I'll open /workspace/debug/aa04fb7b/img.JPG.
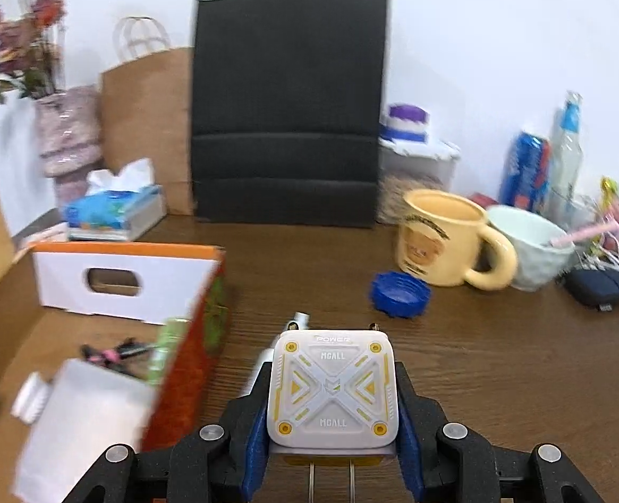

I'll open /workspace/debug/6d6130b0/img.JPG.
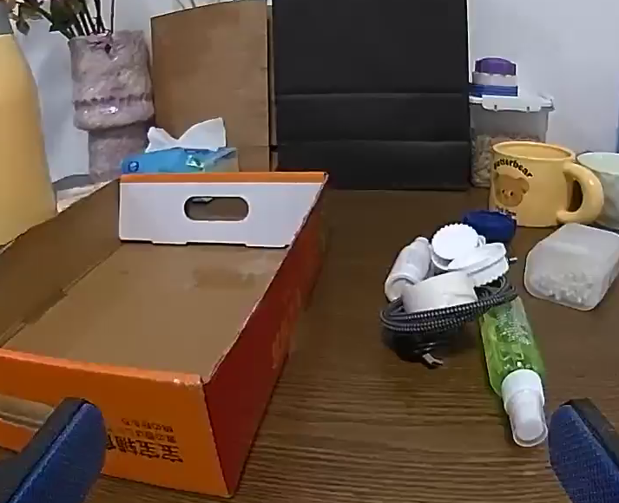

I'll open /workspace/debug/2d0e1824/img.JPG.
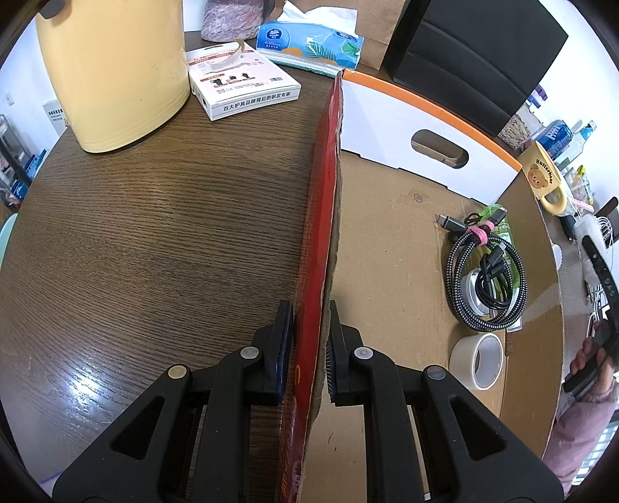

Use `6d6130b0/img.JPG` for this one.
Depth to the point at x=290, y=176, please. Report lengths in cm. Close to 49.5 cm.
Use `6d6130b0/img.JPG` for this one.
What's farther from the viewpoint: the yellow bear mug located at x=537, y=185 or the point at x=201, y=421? The yellow bear mug located at x=537, y=185 sits farther back.
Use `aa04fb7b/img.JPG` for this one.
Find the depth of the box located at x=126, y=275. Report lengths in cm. 26.0 cm.
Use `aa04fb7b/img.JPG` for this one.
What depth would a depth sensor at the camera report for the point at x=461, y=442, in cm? It's roughly 6.3 cm from the lens.
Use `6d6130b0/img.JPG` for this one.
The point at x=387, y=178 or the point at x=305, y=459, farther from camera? I'd go with the point at x=387, y=178.
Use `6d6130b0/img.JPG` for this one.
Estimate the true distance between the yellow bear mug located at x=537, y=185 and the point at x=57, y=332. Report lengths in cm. Straight line: 47.0 cm.
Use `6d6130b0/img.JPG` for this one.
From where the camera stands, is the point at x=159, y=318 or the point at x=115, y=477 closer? The point at x=115, y=477.
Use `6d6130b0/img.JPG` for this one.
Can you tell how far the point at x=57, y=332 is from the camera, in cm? About 37.3 cm.
